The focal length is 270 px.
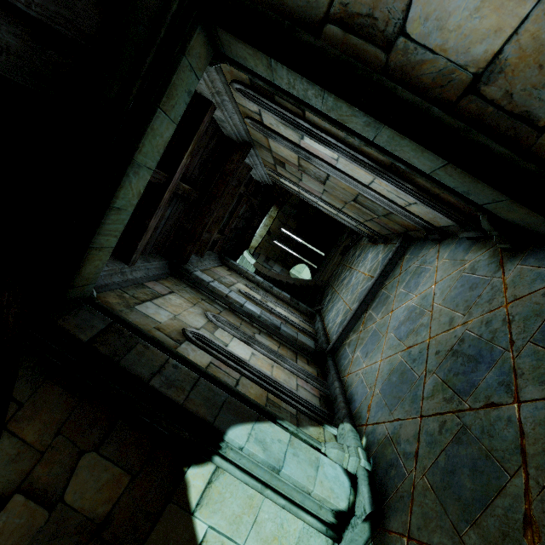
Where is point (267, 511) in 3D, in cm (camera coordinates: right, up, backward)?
(-4, -225, -257)

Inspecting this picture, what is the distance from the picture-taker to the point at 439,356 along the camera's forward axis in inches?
114

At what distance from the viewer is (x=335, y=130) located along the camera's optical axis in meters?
3.13

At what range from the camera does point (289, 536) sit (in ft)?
8.31

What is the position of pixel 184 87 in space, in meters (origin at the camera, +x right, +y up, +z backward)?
(-0.84, 1.75, -2.58)

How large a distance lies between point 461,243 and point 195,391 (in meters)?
3.88

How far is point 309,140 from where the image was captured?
12.7ft

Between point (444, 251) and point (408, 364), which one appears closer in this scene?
point (408, 364)

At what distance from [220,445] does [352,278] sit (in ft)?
21.5

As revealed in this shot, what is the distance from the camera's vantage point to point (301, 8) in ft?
6.80

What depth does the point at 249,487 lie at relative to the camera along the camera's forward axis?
2.61 meters

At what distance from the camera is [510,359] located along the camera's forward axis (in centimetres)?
216

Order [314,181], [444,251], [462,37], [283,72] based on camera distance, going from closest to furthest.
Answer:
[462,37] → [283,72] → [444,251] → [314,181]

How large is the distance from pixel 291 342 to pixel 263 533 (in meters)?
3.48

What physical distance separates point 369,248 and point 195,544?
779 cm

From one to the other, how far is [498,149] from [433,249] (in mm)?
2637

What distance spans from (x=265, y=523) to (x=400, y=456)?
1.42m

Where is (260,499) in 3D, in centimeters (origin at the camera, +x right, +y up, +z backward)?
(-12, -216, -259)

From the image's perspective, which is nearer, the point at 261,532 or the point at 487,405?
the point at 487,405

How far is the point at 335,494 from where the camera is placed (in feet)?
8.51

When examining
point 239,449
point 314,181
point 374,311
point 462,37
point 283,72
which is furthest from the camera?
point 314,181

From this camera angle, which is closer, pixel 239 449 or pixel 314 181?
pixel 239 449

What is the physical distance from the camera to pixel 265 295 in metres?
8.59
